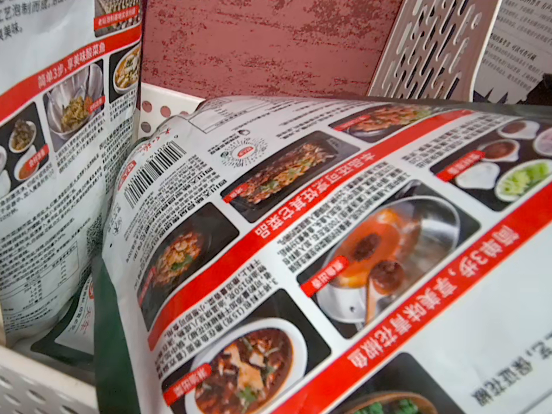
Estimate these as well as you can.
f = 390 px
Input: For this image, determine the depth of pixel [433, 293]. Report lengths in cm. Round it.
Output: 11 cm.
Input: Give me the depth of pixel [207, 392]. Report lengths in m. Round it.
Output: 0.10 m.
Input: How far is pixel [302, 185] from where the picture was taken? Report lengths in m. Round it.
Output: 0.14 m.
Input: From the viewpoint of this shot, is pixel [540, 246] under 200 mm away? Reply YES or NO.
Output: YES.
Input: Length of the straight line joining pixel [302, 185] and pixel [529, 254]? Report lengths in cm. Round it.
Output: 6 cm.
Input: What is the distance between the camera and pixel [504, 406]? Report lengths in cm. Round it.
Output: 10 cm.
